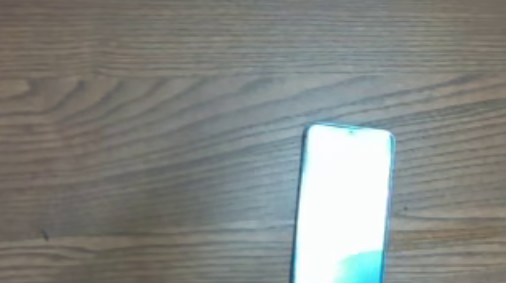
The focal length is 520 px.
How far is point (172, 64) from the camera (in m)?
0.42
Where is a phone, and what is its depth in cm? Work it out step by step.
Pixel: (343, 202)
Edge pixels: (297, 218), (387, 226)
Size in pixels = sqrt((387 - 297)^2 + (226 - 218)^2) = 90 px
Actual size: about 7.5 cm
Distance from the camera = focal length * actual size / size in pixels = 520 * 7.5 / 90 = 43.3 cm
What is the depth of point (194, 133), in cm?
42.0
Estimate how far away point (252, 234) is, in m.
0.43
